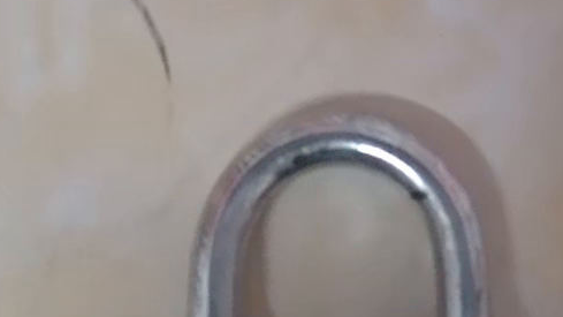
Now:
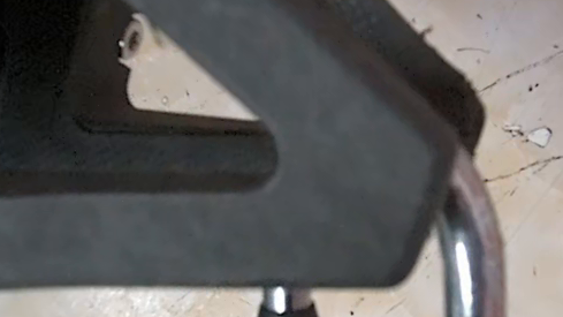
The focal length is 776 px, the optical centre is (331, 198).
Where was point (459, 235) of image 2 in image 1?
moved
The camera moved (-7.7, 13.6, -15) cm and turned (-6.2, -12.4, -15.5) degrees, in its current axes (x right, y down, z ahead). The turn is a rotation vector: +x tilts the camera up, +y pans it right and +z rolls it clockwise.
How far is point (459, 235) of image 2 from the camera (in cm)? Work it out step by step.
Same point in image 1: it moved, so can't triangulate
Depth by eye: about 8.6 cm
